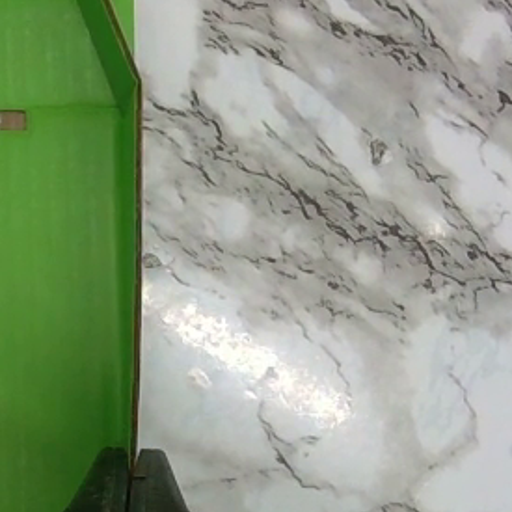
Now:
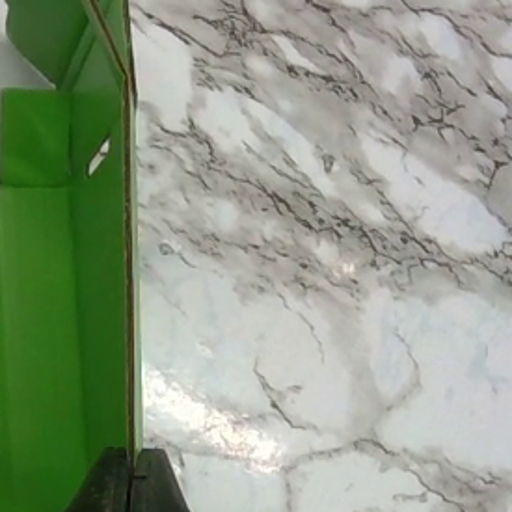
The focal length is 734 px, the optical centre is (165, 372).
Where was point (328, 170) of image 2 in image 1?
[377, 161]
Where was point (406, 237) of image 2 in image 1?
[475, 251]
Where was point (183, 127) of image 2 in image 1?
[183, 103]
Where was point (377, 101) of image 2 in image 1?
[451, 71]
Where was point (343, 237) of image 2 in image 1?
[390, 249]
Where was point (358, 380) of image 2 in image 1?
[394, 431]
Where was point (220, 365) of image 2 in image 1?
[214, 409]
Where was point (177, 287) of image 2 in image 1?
[163, 309]
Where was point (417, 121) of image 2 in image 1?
[505, 99]
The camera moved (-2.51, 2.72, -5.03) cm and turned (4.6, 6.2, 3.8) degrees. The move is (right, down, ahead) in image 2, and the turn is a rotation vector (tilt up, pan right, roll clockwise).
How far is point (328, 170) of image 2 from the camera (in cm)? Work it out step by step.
In image 1: (377, 161)
Lens distortion: small
Corrected for the turn = (377, 161) rotated by (-4.6, -6.2, -3.8) degrees = (278, 217)
Disparity in x = 278 − 328 = -50 px
Pixels from centre = 278 − 165 = 113 px
Depth = (focal length × move right − pixels from centre × move ahead) ÷ disparity = (734 × (-2.51) − 113 × (-5.03)) ÷ (-50) = (-1842.34 − (-568.39)) ÷ (-50) = -1273.95 ÷ (-50) = 25.5 cm
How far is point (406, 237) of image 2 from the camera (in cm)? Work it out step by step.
In image 1: (475, 251)
Lens distortion: small
Corrected for the turn = (475, 251) rotated by (-4.6, -6.2, -3.8) degrees = (376, 298)
Disparity in y = 298 − 237 = 61 px
Pixels from centre = 298 − 372 = -74 px
Depth = (focal length × move down − pixels from centre × move ahead) ÷ disparity = (734 × 2.72 − (-74) × (-5.03)) ÷ 61 = (1996.48 − 372.22) ÷ 61 = 1624.26 ÷ 61 = 26.6 cm
